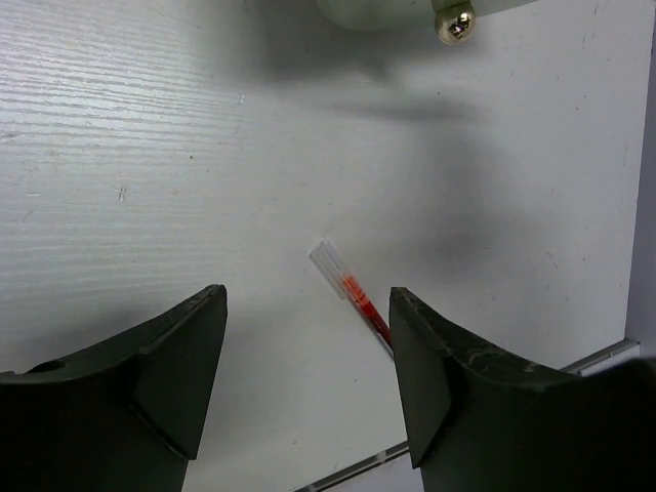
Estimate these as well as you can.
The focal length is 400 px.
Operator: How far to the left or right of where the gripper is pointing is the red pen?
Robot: 0.007 metres right
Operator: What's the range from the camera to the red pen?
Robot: about 0.266 metres
